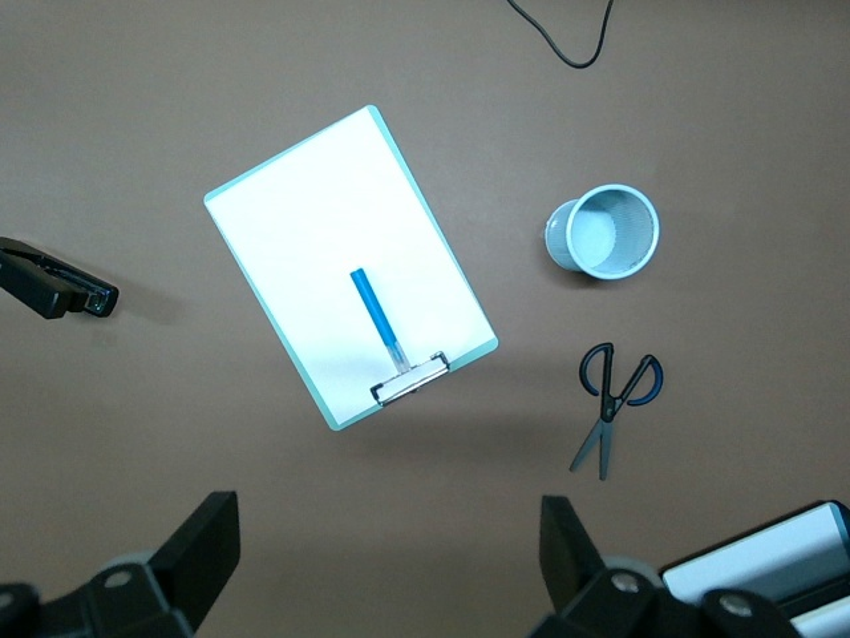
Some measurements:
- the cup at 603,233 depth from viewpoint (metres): 0.576
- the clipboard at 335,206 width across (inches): 8.7
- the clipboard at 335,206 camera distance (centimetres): 58.0
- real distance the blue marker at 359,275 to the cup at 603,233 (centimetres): 27.8
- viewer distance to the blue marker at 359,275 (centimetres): 57.5
